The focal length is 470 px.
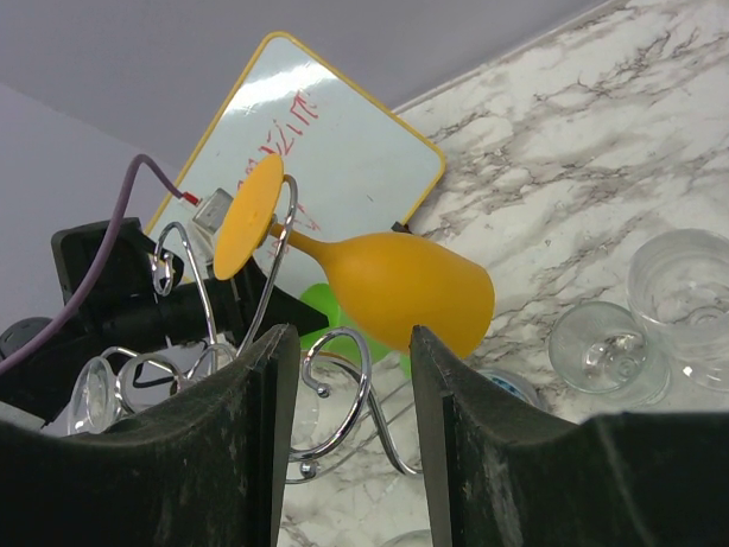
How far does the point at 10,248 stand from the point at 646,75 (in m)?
0.896

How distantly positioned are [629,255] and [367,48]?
45.0 cm

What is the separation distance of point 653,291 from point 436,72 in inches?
17.64

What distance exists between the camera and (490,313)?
307mm

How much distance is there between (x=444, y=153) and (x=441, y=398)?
1.979 feet

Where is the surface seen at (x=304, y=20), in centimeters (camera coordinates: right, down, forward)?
(-8.0, -33.9, 62.4)

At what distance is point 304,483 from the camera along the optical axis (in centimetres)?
61.7

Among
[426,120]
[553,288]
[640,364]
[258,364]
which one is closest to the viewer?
[258,364]

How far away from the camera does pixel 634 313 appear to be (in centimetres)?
41.9

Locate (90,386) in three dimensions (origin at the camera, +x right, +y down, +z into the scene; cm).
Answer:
(-18.0, 7.4, 30.5)

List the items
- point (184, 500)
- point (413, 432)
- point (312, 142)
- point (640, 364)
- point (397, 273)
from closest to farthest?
point (184, 500), point (397, 273), point (640, 364), point (413, 432), point (312, 142)

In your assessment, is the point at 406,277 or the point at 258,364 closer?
the point at 258,364

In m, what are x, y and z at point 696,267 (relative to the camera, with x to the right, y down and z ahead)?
(0.290, -0.005, 0.399)

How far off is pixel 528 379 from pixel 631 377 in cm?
9.4

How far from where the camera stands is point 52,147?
0.797 meters

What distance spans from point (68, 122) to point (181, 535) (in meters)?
0.959

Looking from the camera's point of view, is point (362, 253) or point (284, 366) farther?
point (362, 253)

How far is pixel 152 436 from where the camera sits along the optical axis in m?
0.065

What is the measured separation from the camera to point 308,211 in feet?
2.041

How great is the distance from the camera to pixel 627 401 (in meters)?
0.400

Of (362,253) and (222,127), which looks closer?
(362,253)

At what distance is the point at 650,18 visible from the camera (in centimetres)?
50.9

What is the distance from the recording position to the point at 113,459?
45mm
